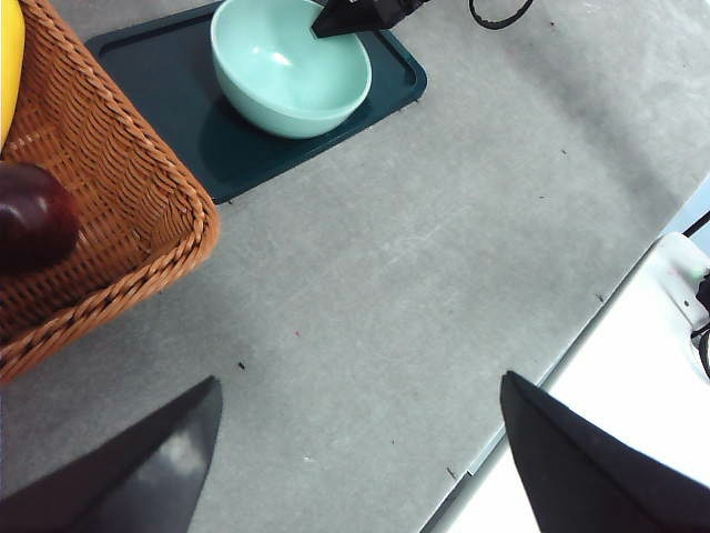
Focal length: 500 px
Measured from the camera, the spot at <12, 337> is twenty-nine centimetres away.
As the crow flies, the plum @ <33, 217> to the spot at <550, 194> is forty-two centimetres.
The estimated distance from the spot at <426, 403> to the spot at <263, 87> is twenty-eight centimetres.
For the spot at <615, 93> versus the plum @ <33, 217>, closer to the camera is the plum @ <33, 217>.
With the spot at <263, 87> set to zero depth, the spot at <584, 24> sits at twenty-one centimetres.
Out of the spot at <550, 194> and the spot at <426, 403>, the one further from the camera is the spot at <550, 194>.
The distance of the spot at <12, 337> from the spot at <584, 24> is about sixty-eight centimetres.
